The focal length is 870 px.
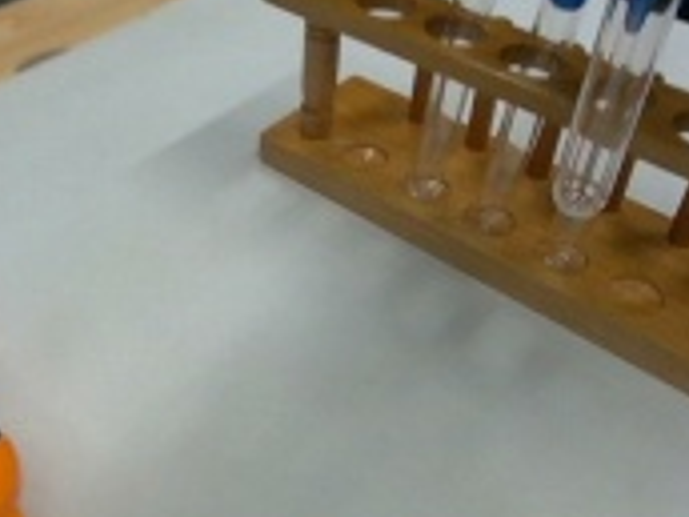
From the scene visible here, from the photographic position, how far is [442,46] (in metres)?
0.29

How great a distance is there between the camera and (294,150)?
36.2 cm

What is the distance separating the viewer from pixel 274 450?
0.27 m

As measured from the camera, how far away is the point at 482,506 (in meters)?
0.26

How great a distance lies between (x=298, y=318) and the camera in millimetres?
313

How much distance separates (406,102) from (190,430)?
18.8cm

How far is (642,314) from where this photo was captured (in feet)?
1.00

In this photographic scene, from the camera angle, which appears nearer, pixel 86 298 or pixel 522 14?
pixel 86 298

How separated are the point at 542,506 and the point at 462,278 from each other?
0.318 feet

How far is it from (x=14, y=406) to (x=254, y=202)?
0.13m

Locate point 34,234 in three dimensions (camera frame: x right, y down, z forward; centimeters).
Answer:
(-12.2, -1.0, 33.6)

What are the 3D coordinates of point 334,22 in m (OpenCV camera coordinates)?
(-0.004, -0.086, 0.313)

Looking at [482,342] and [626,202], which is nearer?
[482,342]

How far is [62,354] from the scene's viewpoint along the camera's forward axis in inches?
11.52

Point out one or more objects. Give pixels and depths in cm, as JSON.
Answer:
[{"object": "wooden rack", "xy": [658, 274], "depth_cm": 32.2}]

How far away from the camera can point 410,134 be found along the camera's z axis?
37.6 centimetres

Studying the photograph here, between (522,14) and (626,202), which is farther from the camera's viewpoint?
(522,14)

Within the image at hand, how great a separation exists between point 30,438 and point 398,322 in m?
0.13
